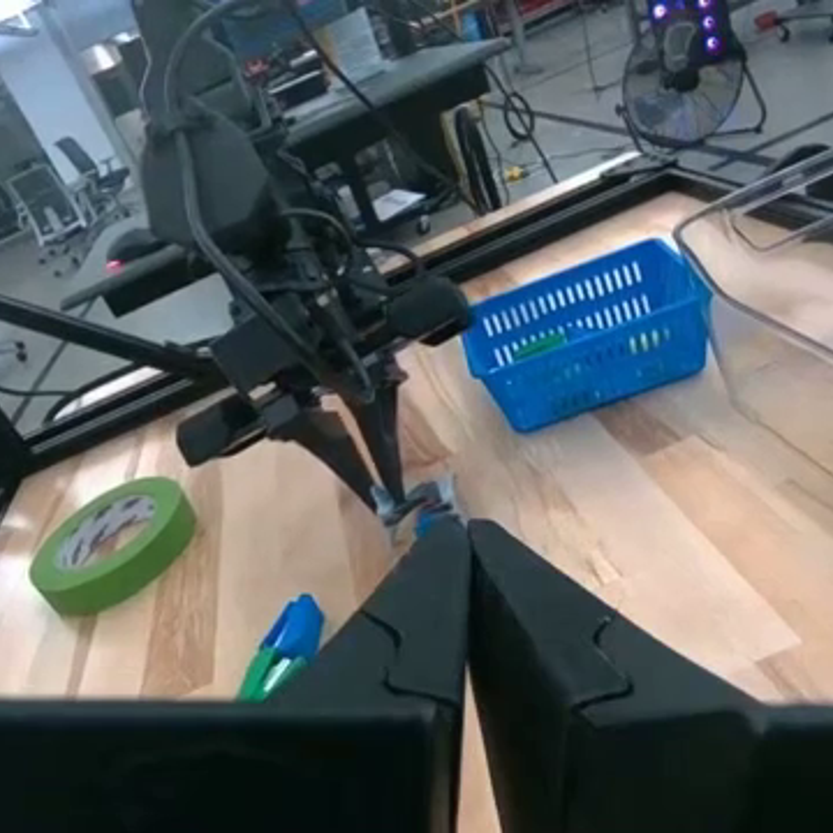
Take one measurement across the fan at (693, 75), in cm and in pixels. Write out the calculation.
Real span ≈ 57.1 cm
Edge pixels: (625, 75), (750, 75)
Apparent span = 750 - 625 = 125 px
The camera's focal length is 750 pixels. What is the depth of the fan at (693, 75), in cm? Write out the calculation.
Distance = focal length × real span / apparent span = 750 × 57.1 / 125 = 342.6 cm
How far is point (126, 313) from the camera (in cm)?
115.0
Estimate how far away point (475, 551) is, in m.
0.090
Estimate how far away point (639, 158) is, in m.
0.808
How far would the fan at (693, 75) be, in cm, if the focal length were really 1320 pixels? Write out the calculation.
Distance = focal length × real span / apparent span = 1320 × 57.1 / 125 = 603.0 cm
